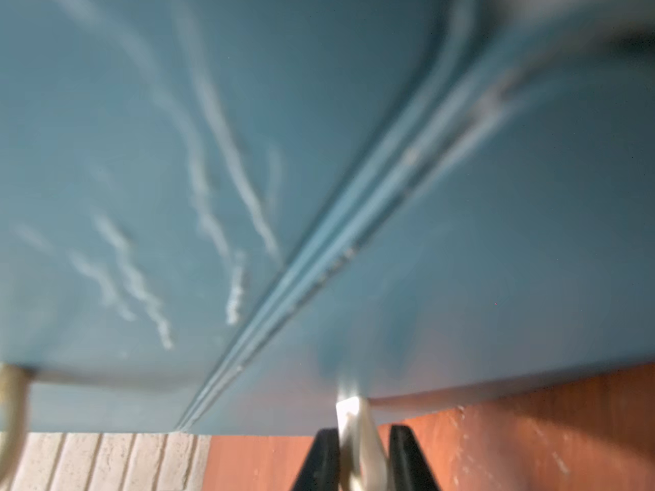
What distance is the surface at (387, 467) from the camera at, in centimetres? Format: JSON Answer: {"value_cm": 8.1}
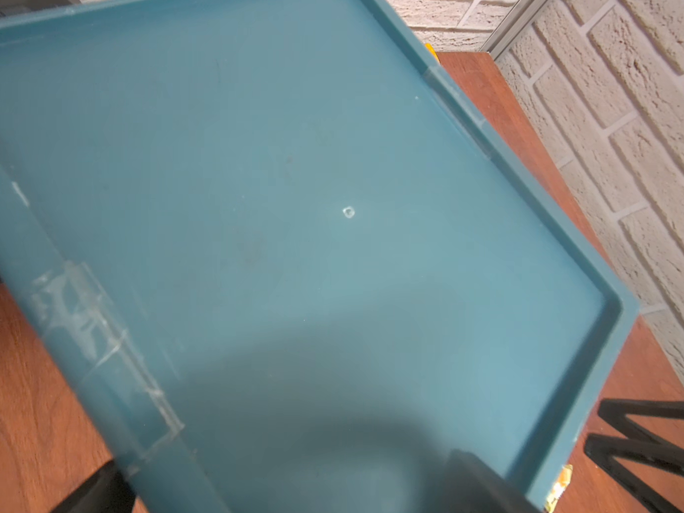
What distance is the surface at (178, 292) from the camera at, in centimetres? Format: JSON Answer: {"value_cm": 8.7}
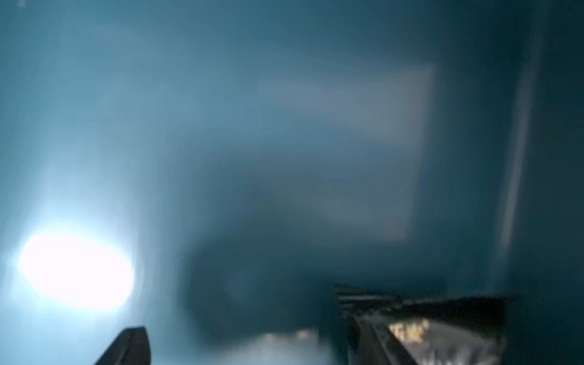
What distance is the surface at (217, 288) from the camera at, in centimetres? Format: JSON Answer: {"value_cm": 12.3}
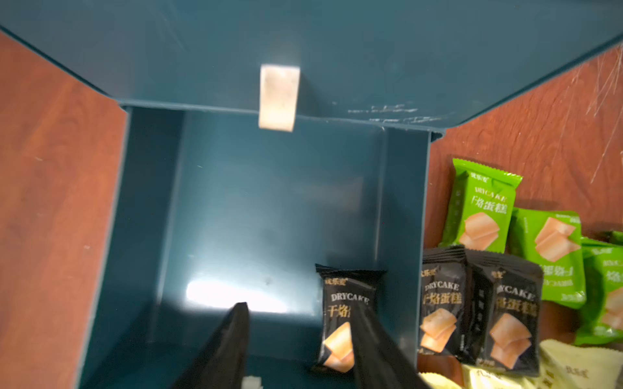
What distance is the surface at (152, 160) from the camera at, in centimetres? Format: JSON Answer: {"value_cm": 16.2}
